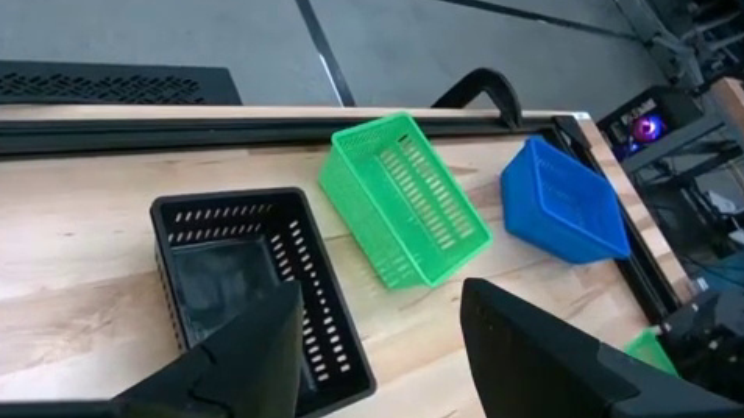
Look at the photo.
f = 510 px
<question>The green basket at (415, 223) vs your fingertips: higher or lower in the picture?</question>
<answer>In the picture, the green basket at (415, 223) appears higher than the fingertips.</answer>
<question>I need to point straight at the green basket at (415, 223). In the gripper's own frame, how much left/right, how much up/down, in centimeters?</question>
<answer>Shift 6.9 cm right and 12.7 cm down.</answer>
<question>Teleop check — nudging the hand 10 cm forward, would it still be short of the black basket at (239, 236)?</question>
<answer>Yes.</answer>
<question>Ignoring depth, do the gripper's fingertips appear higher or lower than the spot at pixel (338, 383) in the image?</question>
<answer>In the image, the gripper's fingertips appear higher than the spot at pixel (338, 383).</answer>
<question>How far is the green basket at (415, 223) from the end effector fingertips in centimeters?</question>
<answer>About 40.9 cm.</answer>
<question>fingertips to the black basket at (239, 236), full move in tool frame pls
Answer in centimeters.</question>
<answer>Move the gripper 8.5 cm left, 9.2 cm down and 26.4 cm forward.</answer>
